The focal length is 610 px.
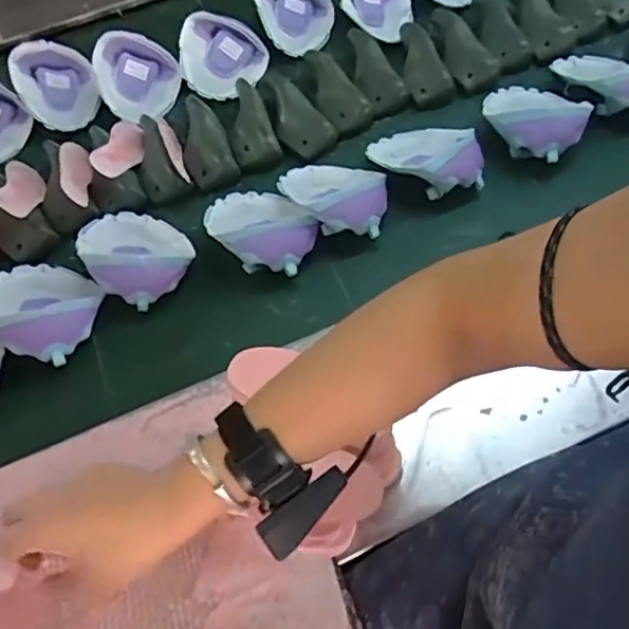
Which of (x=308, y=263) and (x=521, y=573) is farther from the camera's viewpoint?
(x=308, y=263)

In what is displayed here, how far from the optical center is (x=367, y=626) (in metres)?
0.555

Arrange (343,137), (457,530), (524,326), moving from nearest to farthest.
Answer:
1. (524,326)
2. (457,530)
3. (343,137)

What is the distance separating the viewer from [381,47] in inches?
39.44

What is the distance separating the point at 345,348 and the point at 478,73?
0.715m

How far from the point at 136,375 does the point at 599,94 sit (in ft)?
2.467

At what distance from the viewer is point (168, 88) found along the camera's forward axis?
1.046m

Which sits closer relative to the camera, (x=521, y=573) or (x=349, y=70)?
(x=521, y=573)

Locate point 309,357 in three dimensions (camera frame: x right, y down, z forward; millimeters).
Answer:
(-3, 30, 421)

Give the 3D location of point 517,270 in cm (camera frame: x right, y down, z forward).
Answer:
(12.6, -2.8, 37.2)

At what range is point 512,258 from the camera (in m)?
0.376

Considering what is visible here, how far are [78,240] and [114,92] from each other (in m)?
0.315

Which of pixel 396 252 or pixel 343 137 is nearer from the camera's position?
pixel 396 252

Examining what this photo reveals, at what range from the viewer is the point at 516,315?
1.237 feet

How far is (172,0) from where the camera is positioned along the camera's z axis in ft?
3.778

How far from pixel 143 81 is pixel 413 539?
2.753ft

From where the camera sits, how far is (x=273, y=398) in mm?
425

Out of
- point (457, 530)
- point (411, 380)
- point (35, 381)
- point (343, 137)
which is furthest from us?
point (343, 137)

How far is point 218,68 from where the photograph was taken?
1020mm

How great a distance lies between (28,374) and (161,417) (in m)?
0.191

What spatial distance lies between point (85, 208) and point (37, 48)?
345 mm

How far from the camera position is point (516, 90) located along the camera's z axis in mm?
923

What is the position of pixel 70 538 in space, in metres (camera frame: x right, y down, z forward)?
(-0.159, 0.146, 0.408)
